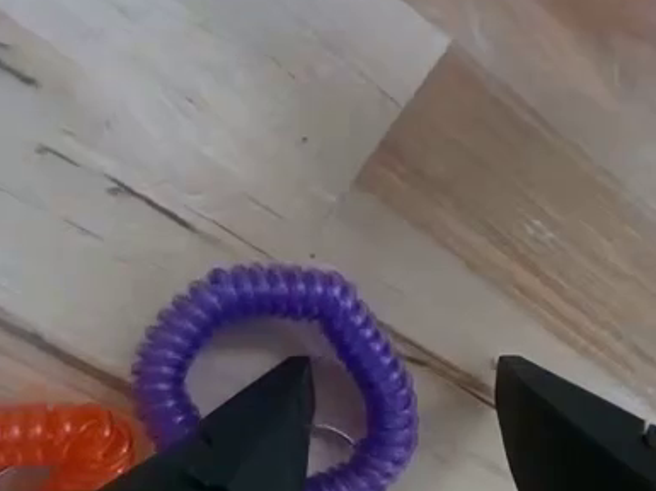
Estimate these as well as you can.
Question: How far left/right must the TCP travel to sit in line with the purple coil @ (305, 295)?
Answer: 2.0 cm to the left.

